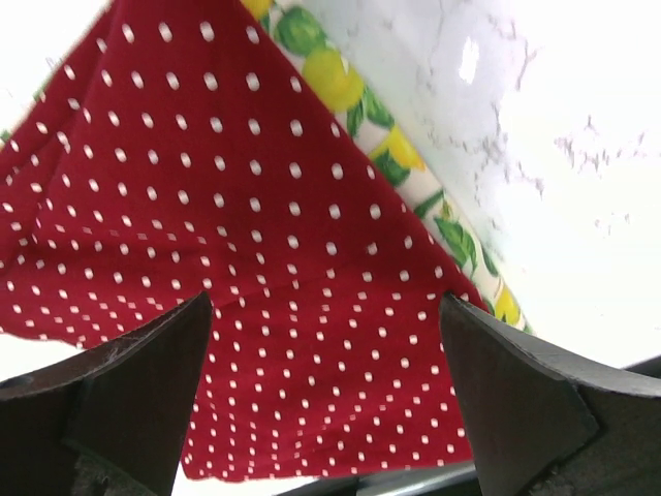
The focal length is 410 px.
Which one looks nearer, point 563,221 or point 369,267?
point 369,267

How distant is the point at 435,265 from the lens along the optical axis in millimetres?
145

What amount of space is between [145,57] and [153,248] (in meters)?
0.07

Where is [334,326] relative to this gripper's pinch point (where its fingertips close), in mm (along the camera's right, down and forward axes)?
(4, 11, 18)

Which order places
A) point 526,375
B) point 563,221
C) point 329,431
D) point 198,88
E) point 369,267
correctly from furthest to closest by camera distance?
1. point 329,431
2. point 563,221
3. point 369,267
4. point 198,88
5. point 526,375

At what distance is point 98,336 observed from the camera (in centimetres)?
19.1

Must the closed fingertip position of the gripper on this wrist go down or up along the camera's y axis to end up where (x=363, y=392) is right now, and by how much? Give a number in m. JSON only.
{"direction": "down", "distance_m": 0.044}

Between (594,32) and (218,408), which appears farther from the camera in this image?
(218,408)

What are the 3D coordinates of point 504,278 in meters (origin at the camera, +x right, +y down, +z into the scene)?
(0.084, 0.014, 0.192)

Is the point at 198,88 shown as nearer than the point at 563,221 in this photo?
Yes

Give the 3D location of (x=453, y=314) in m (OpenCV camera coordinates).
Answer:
(0.041, 0.021, 0.132)

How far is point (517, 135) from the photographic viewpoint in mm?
156

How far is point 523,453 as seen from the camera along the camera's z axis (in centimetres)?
8.6

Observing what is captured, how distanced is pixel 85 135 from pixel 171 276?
0.06m

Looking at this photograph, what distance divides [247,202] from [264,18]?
0.186 ft

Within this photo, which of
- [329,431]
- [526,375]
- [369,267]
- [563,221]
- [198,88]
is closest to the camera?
[526,375]

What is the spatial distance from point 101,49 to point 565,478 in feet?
0.55

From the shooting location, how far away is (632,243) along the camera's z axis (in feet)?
0.56

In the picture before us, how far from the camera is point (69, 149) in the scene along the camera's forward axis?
14.1 cm

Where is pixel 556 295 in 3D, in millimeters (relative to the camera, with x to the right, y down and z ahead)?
(109, 22, 191)

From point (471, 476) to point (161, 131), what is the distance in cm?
29.6

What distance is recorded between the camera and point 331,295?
15.8 cm

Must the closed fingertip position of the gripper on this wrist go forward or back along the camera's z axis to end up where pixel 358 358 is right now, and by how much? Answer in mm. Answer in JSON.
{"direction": "forward", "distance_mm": 24}

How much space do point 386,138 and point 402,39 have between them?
38 mm

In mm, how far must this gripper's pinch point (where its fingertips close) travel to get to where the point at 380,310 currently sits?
24

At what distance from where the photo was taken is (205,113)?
0.12 meters

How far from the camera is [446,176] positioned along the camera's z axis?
0.17m
